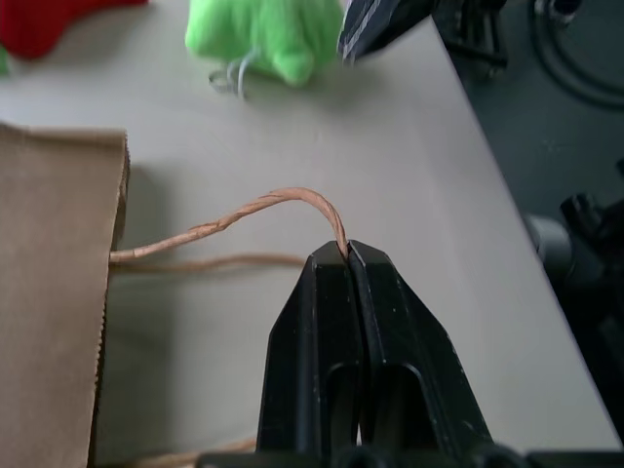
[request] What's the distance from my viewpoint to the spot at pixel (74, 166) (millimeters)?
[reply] around 151mm
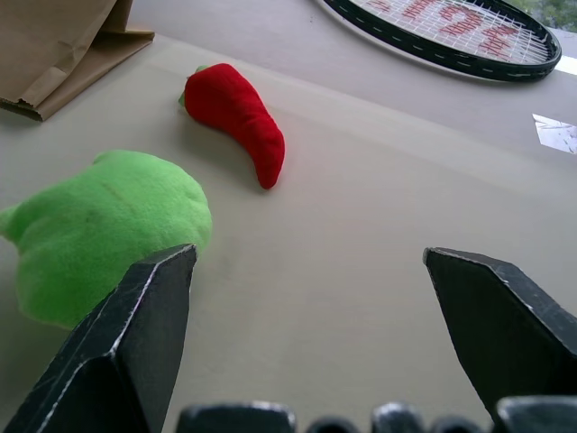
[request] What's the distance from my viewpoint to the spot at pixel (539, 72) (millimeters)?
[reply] around 387mm
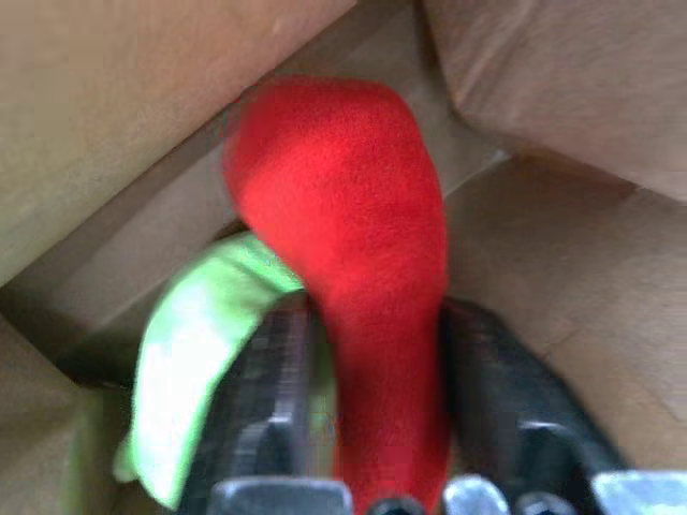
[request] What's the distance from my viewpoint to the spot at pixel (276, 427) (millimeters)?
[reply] around 61mm
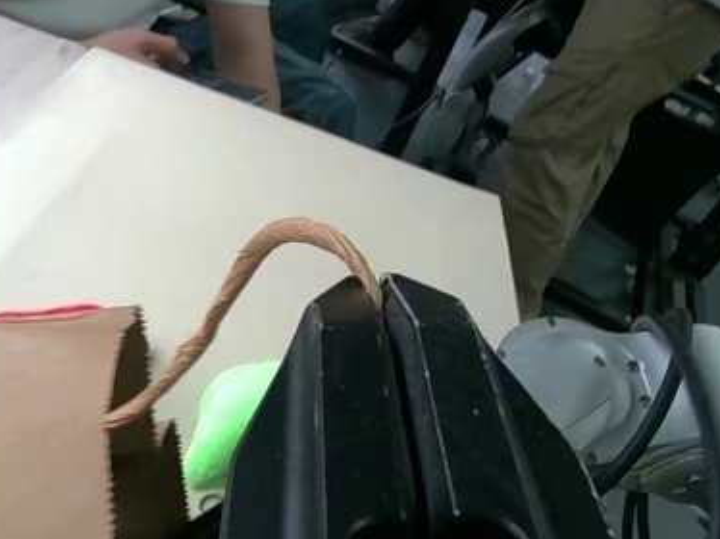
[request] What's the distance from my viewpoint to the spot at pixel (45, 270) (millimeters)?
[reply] around 402mm
